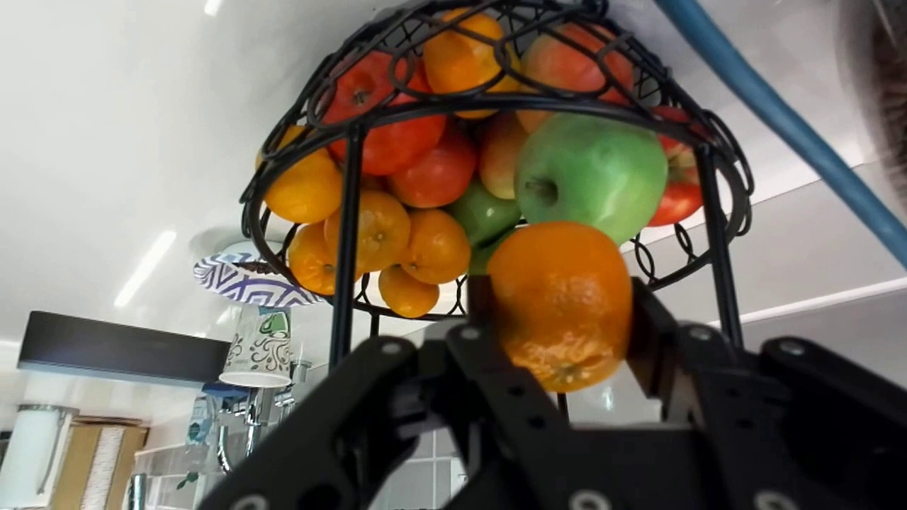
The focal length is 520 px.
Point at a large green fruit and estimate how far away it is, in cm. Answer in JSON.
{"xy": [593, 161], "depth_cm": 22.3}
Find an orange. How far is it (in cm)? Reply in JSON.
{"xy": [407, 295], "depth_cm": 39.7}
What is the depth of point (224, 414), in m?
0.992
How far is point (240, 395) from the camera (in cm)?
97.0
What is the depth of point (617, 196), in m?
0.225
